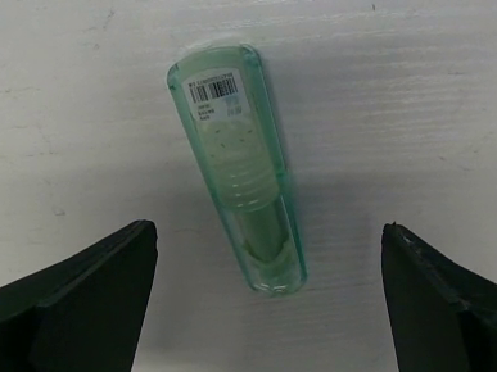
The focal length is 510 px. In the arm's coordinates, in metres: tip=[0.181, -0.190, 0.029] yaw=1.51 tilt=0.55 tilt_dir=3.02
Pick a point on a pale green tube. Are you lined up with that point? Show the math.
Pale green tube: pixel (236, 166)
Going straight down, the gripper lands at: (266, 222)
Offset right in the picture ~ -0.008 m
Offset up in the picture ~ 0.019 m
Picture right, in the arm's axes = (cos(yaw), sin(yaw)) = (cos(1.51), sin(1.51)) = (0.061, 0.998)
Picture up, in the arm's axes = (-sin(yaw), cos(yaw)) = (-0.998, 0.061)
Move = offset right * picture right + offset up * picture up = -0.008 * (0.061, 0.998) + 0.019 * (-0.998, 0.061) = (-0.019, -0.007) m
Target = tip + move = (0.181, -0.190) + (-0.019, -0.007) = (0.162, -0.197) m
Length of the move = sqrt((-0.019)**2 + (-0.007)**2) = 0.02025 m
Lined up (within 0.02 m)? 0.02025 >= 0.02, so no
